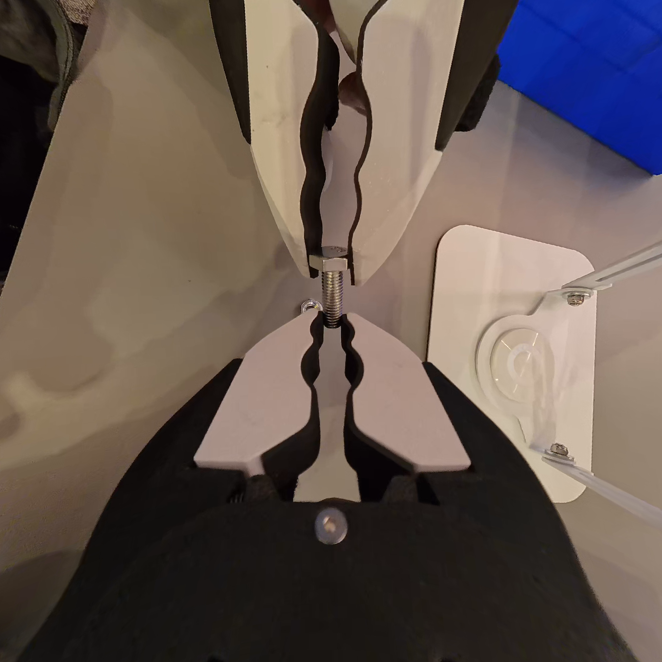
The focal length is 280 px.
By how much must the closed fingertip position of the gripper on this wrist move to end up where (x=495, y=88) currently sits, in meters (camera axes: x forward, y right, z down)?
(0.115, 0.153, -0.219)

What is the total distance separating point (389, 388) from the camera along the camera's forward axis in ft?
0.278

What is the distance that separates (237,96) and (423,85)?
0.213 ft

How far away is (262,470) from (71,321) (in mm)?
193

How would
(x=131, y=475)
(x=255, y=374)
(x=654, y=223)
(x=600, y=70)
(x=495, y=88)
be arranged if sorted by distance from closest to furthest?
1. (x=131, y=475)
2. (x=255, y=374)
3. (x=600, y=70)
4. (x=495, y=88)
5. (x=654, y=223)

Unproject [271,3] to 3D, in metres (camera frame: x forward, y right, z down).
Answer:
(0.087, -0.019, -0.102)

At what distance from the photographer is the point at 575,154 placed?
0.275m

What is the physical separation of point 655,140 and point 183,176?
1.374ft

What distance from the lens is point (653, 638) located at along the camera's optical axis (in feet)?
0.835

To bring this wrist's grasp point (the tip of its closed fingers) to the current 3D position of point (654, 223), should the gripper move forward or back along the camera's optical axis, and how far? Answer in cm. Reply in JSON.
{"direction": "forward", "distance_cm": 14.5}

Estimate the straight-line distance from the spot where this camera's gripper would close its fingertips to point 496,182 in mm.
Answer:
225

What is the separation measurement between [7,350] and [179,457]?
0.195 metres

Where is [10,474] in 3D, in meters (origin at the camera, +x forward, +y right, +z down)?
(0.167, -0.192, 0.086)

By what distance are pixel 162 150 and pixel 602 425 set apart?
43.6 centimetres

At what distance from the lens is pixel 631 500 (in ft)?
0.489

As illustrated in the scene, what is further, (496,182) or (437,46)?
(496,182)

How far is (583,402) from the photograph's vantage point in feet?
0.827

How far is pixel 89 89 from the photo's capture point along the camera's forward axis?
7.46 inches

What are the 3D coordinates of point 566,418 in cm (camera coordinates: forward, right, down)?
(24.7, 20.9, 7.7)

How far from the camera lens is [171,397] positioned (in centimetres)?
18.8

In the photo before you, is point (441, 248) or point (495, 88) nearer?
point (441, 248)

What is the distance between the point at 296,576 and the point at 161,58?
30.6 cm

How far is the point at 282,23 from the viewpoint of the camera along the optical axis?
0.088 metres

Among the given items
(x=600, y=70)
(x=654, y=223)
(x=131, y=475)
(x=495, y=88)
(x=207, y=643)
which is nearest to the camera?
(x=207, y=643)

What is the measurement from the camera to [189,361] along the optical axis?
0.192 metres

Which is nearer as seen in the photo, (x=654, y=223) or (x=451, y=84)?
(x=451, y=84)

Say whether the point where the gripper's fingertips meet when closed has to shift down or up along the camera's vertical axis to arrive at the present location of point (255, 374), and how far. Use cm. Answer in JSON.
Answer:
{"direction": "down", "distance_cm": 2.2}
